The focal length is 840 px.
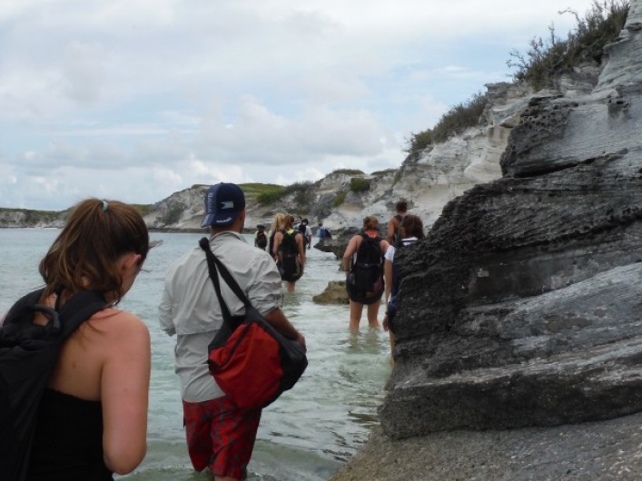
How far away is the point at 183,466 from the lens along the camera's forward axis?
6875 millimetres

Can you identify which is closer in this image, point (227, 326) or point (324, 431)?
point (227, 326)

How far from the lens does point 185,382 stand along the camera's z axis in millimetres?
5220

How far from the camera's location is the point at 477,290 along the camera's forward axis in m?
5.11

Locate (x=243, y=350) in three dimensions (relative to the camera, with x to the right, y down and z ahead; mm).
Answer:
(-443, 632, 4822)

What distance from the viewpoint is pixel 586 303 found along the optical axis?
4520 millimetres

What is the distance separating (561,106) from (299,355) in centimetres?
239

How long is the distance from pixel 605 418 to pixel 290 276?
1453 cm

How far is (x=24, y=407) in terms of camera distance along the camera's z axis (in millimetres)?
2408

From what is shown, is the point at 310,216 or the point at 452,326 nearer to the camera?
the point at 452,326

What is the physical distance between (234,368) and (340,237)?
3888cm

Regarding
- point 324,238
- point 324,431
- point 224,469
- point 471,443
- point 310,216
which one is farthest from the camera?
point 310,216

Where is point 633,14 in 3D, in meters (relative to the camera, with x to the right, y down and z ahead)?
(2.17, -1.57, 5.81)

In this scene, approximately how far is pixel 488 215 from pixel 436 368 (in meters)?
1.00

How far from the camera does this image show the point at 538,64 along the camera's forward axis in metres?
16.7

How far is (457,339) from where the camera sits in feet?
16.5

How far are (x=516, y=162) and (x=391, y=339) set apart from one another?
468 cm

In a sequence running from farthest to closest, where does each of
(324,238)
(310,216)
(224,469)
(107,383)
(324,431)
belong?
(310,216) → (324,238) → (324,431) → (224,469) → (107,383)

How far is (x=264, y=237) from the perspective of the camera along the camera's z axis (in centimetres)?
2522

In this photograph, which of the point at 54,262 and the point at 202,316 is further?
the point at 202,316

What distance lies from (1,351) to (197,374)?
2797mm

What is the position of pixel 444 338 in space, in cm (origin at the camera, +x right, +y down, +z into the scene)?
(76, 60, 515)

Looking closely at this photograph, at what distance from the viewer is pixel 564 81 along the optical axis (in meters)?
13.0
